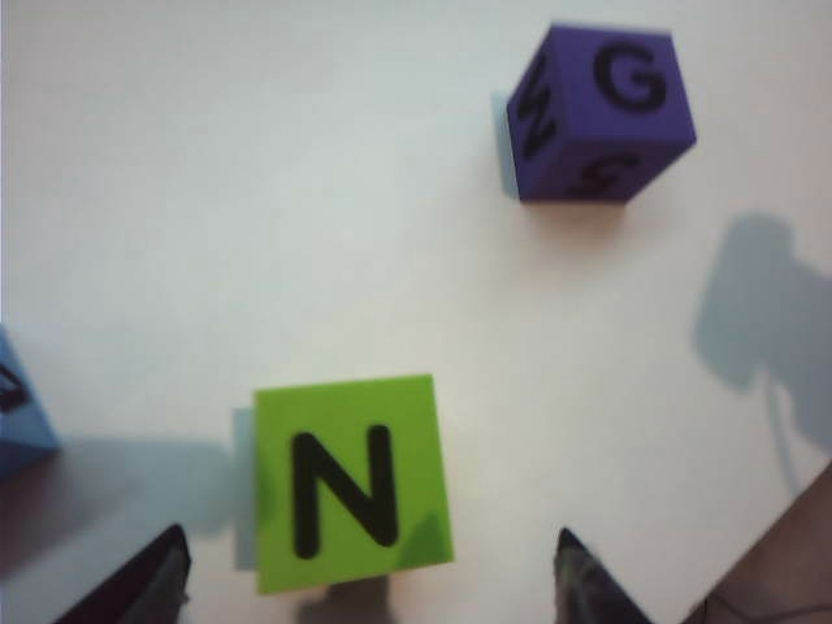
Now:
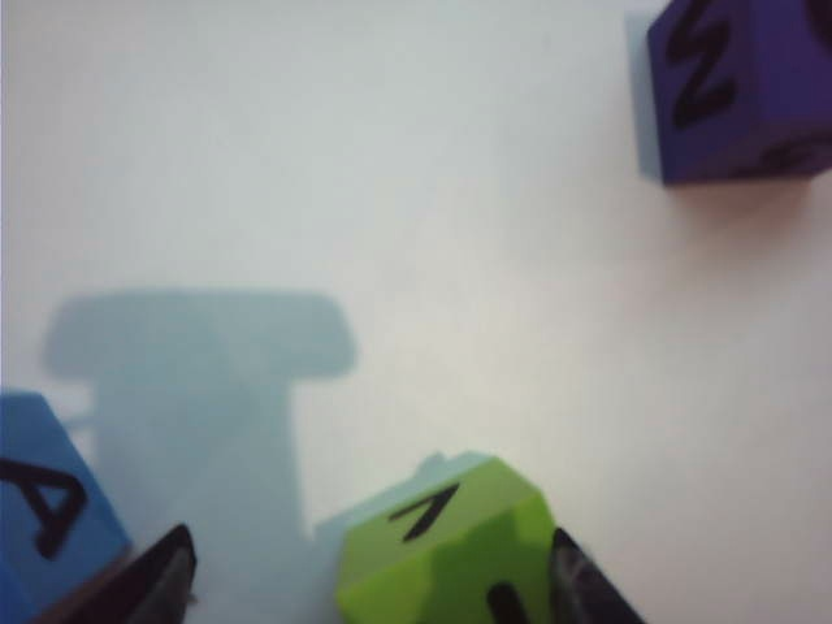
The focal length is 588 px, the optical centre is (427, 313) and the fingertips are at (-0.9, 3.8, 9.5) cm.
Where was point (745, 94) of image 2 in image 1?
[561, 124]
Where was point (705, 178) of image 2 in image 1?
[549, 198]
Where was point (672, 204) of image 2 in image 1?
[525, 215]
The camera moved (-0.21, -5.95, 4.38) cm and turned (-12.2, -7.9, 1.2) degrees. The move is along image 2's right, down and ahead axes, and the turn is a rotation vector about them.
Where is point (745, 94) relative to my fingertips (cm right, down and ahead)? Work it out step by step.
Same point in image 1: (561, 124)
Lens distortion: small
With the camera's turn undone = (561, 124) rotated by (12.2, 7.9, -1.2) degrees = (663, -44)
Parallax in y = -44 - 94 = -138 px
Pixels from centre = -44 - 313 = -357 px
Depth = (focal length · move down - pixels from centre · move ahead) / parallax = (588 · (-5.95) - (-357) · 4.38) / (-138) = (-3498.6 - (-1563.66)) / (-138) = -1934.94 / (-138) = 14.0 cm
Right of the camera = (x - centre x) · depth / focal length = (745 - 427) · 14.0 / 588 = 7.6 cm
Down from the camera = (y - centre y) · depth / focal length = (94 - 313) · 14.0 / 588 = -5.2 cm
Offset = (right, down, depth) - fingertips = (7.6, -5.2, 14.0) - (-0.9, 3.8, 9.5) = (8.5, -9.0, 4.5) cm
Is that point where the fingertips would close? no
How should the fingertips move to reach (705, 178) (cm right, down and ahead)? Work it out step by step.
Same point in image 1: (549, 198)
Lens distortion: small
With the camera's turn undone = (549, 198) rotated by (12.2, 7.9, -1.2) degrees = (645, 48)
Parallax in y = 48 - 178 = -130 px
Pixels from centre = 48 - 313 = -265 px
Depth = (focal length · move down - pixels from centre · move ahead) / parallax = (588 · (-5.95) - (-265) · 4.38) / (-130) = (-3498.6 - (-1160.7)) / (-130) = -2337.9 / (-130) = 18.0 cm
Right of the camera = (x - centre x) · depth / focal length = (705 - 427) · 18.0 / 588 = 8.5 cm
Down from the camera = (y - centre y) · depth / focal length = (178 - 313) · 18.0 / 588 = -4.1 cm
Offset = (right, down, depth) - fingertips = (8.5, -4.1, 18.0) - (-0.9, 3.8, 9.5) = (9.4, -7.9, 8.5) cm
Is that point where the fingertips would close? no
